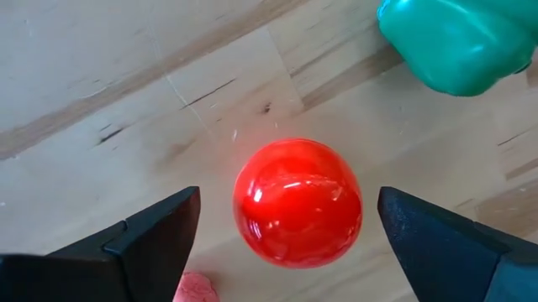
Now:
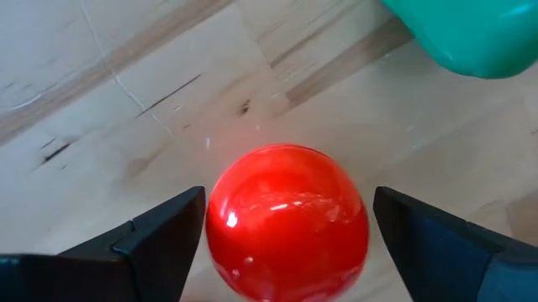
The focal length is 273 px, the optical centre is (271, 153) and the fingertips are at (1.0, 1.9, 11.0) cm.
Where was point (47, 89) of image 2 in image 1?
[111, 83]
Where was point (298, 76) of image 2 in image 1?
[312, 85]
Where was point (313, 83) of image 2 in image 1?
[324, 91]
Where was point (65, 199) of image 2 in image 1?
[113, 175]
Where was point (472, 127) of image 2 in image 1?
[450, 136]
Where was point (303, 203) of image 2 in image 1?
[313, 182]
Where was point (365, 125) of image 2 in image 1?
[363, 128]
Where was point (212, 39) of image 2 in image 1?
[246, 51]
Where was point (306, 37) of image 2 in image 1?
[320, 55]
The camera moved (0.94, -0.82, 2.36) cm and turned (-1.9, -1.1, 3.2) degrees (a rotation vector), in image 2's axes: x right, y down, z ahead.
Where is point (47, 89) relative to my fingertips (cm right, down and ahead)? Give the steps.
Match in image 1: (111, 83)
Lens distortion: small
With the camera's turn undone = (111, 83) rotated by (1.9, 1.1, -3.2) degrees = (113, 83)
Parallax in x = 113 - 47 = 66 px
Pixels from centre = 113 - 271 = -158 px
Depth = (focal length * move right - pixels from centre * move ahead) / parallax = (273 * 0.94 - (-158) * 2.36) / 66 = (256.62 - (-372.88)) / 66 = 629.5 / 66 = 9.5 cm
Right of the camera = (x - centre x) * depth / focal length = (47 - 271) * 9.5 / 273 = -7.8 cm
Down from the camera = (y - centre y) * depth / focal length = (89 - 153) * 9.5 / 273 = -2.2 cm
Offset = (right, down, depth) - fingertips = (-7.8, -2.2, 9.5) - (1.0, 1.9, 11.0) = (-8.8, -4.1, -1.5) cm
Between the fingers? no
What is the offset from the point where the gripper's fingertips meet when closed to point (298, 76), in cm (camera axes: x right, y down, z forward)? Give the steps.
Match in image 1: (312, 85)
Lens distortion: small
With the camera's turn undone = (312, 85) rotated by (1.9, 1.1, -3.2) degrees = (314, 73)
Parallax in x = 314 - 298 = 16 px
Pixels from centre = 314 - 271 = 43 px
Depth = (focal length * move right - pixels from centre * move ahead) / parallax = (273 * 0.94 - 43 * 2.36) / 16 = (256.62 - 101.48) / 16 = 155.14 / 16 = 9.7 cm
Right of the camera = (x - centre x) * depth / focal length = (298 - 271) * 9.7 / 273 = 1.0 cm
Down from the camera = (y - centre y) * depth / focal length = (76 - 153) * 9.7 / 273 = -2.7 cm
Offset = (right, down, depth) - fingertips = (1.0, -2.7, 9.7) - (1.0, 1.9, 11.0) = (0.0, -4.6, -1.3) cm
Between the fingers? no
